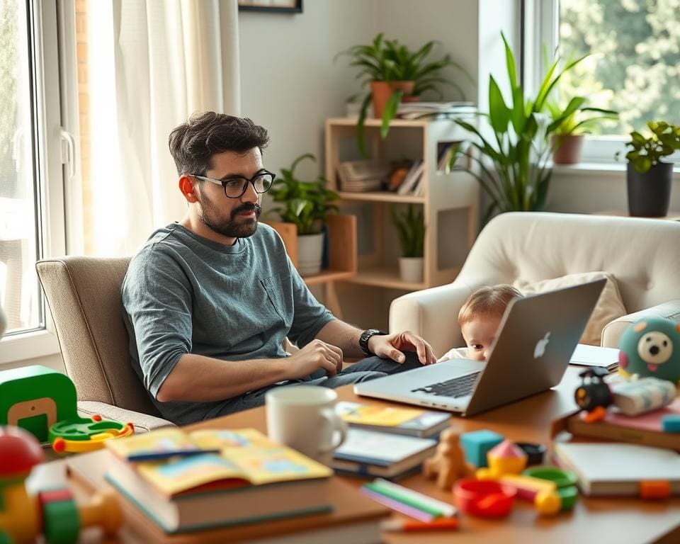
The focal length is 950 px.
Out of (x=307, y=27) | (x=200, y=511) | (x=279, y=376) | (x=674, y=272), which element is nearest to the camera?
(x=200, y=511)

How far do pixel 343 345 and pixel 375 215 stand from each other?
1930mm

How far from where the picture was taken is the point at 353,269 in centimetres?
388

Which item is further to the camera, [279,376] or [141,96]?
[141,96]

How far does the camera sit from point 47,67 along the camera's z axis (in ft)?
10.0

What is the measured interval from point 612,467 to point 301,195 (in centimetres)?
256

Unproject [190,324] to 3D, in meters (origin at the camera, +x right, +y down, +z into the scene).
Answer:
(-0.33, 0.12, 2.10)

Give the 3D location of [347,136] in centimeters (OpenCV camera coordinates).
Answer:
(3, -59, 414)

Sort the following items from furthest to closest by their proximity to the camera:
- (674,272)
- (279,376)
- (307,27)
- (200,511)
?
(307,27)
(674,272)
(279,376)
(200,511)

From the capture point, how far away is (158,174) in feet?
10.3

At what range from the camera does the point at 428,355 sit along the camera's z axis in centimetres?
222

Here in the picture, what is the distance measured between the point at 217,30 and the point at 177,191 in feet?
1.82

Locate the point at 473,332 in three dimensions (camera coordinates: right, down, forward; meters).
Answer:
(0.28, 0.13, 2.00)

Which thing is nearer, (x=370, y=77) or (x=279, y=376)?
(x=279, y=376)

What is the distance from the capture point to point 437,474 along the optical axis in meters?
1.22

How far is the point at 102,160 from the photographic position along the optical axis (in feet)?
10.4

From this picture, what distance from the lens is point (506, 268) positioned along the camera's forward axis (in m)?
3.31

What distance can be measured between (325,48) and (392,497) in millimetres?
3161

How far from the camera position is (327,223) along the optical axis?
3.94m

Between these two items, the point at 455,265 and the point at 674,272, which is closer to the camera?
the point at 674,272

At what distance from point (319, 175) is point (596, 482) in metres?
3.04

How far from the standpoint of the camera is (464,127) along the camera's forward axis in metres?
3.65

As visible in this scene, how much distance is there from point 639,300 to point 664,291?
0.28ft
